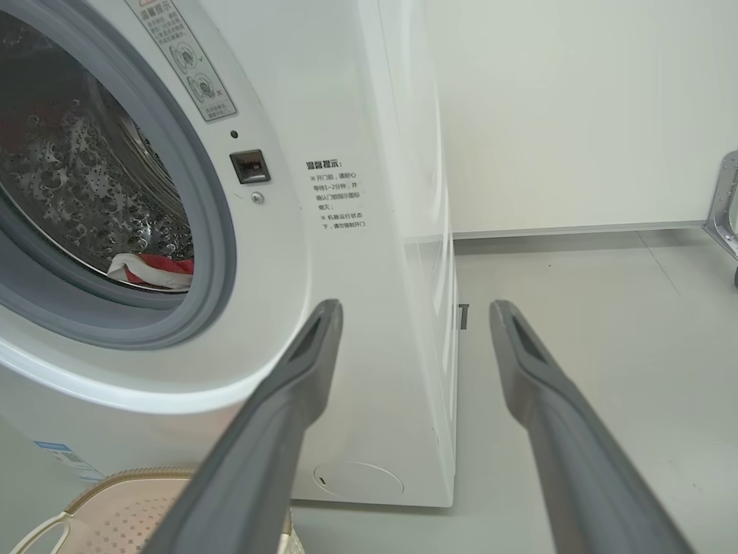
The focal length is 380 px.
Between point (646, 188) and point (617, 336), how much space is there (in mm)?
344

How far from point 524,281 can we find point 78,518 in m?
0.87

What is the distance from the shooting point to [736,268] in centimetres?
74.9

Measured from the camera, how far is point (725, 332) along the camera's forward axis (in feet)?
2.03

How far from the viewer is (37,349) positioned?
43.5 cm

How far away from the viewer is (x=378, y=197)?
0.790 feet

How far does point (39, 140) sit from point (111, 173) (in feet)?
0.38

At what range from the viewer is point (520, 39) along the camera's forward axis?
26.82 inches

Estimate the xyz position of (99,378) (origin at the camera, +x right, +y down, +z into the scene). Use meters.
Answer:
(-0.307, 0.116, 0.442)

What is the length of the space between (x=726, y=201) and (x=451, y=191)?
1.947ft

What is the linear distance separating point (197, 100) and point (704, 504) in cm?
67.6

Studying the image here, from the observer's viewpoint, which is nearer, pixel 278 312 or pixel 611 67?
pixel 278 312

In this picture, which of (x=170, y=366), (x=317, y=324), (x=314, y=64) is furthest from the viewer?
(x=170, y=366)

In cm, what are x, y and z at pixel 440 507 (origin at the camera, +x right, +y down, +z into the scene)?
(9.2, 29.9, 46.5)

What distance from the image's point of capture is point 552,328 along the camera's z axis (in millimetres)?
722

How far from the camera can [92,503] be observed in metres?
0.44

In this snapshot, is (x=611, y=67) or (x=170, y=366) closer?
(x=170, y=366)

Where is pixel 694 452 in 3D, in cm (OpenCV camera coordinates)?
(45.2, 24.3, 46.4)

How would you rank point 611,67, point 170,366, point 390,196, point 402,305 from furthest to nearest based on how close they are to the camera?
point 611,67 > point 170,366 > point 402,305 > point 390,196

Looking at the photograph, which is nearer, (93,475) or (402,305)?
(402,305)

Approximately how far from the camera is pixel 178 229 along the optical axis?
70.8 cm

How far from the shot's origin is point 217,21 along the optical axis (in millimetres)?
204

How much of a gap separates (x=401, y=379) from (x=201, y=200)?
0.21 m
